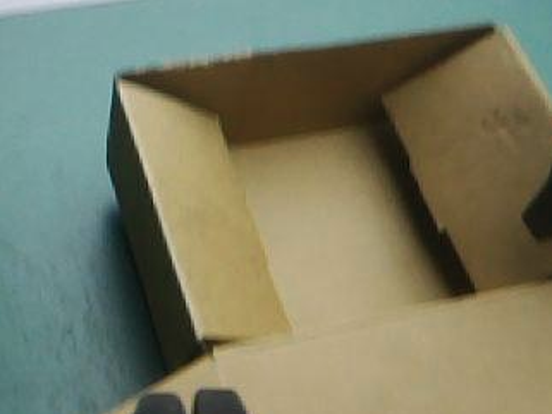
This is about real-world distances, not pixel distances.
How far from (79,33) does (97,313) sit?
280mm

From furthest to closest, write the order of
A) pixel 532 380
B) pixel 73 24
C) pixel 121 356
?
pixel 73 24
pixel 121 356
pixel 532 380

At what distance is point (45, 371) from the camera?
52.0cm

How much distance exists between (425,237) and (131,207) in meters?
0.231

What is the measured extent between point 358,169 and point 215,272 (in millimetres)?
220

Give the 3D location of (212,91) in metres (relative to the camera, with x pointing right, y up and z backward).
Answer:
(-0.044, 0.080, -0.590)

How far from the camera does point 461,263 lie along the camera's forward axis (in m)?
0.635

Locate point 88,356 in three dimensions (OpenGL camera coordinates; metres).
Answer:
(-0.119, -0.096, -0.532)

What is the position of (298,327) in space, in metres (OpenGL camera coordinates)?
(0.015, -0.081, -0.574)

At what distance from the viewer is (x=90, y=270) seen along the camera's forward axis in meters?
0.573

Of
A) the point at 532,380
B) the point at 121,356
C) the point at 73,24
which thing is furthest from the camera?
the point at 73,24

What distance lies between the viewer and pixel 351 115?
2.231 ft

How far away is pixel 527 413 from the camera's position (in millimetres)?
393

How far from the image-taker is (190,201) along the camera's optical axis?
51.4 cm

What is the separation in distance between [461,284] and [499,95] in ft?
0.440

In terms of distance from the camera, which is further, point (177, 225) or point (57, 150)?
point (57, 150)

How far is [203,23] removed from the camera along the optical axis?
757 mm

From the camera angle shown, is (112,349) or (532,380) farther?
(112,349)

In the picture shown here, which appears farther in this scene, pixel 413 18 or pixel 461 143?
pixel 413 18

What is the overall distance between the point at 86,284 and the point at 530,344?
0.286 meters

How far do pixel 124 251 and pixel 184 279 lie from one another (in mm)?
140

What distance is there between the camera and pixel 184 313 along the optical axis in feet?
1.503

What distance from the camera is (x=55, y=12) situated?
2.398 ft
